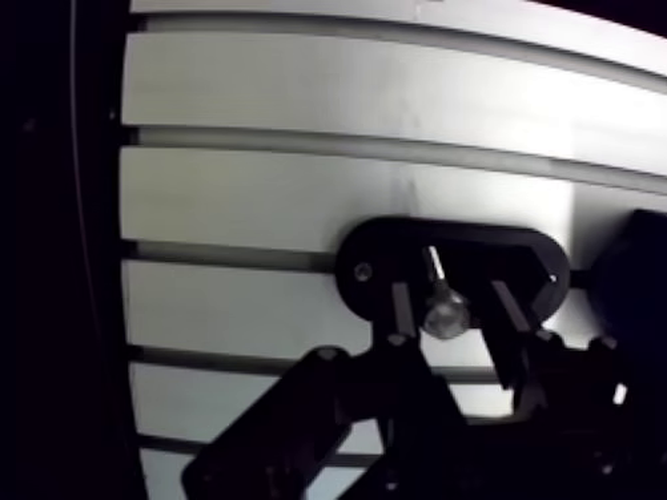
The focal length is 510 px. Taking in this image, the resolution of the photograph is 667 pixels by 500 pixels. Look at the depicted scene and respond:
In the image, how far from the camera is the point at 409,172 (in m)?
0.21

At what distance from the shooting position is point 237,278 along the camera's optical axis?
0.22 metres

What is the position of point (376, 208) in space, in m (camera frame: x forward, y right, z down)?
(0.212, 0.018, -0.017)

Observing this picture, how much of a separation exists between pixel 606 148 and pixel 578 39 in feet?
0.17

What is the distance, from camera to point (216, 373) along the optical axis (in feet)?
0.74

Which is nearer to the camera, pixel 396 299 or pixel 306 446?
pixel 306 446

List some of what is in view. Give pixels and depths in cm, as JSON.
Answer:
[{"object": "bolt", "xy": [441, 318], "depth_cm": 17.0}]

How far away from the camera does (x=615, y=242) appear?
215mm

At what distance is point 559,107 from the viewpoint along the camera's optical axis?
0.20 metres

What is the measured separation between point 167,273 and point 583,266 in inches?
7.47

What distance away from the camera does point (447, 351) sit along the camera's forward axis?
0.23 meters

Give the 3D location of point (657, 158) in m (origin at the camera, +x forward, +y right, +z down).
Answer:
(0.207, 0.155, -0.045)

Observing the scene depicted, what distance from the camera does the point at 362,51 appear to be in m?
0.20

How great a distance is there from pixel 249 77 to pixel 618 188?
0.569 feet

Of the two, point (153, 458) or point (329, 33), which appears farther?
point (153, 458)

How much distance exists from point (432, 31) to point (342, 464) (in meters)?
0.21

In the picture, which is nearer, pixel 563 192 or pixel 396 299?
pixel 396 299

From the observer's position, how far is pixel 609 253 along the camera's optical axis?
214 millimetres
